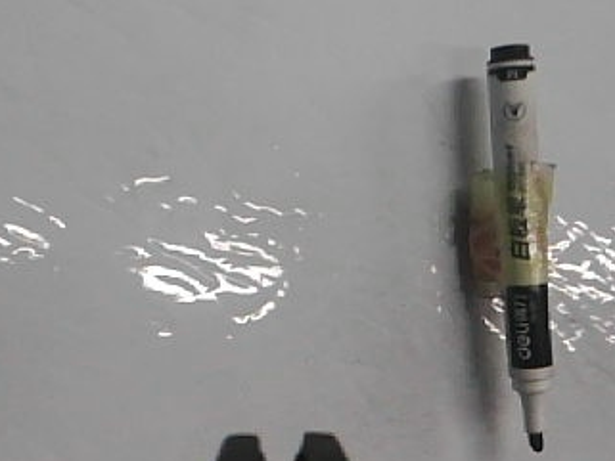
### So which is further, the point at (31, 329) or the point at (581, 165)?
the point at (581, 165)

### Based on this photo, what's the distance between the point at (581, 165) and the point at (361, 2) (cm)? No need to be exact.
10 cm

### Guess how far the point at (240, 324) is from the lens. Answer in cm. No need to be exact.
30 cm

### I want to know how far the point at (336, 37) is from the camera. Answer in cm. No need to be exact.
31 cm

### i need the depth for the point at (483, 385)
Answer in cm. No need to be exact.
34 cm

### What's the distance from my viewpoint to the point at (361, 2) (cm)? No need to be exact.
31 cm

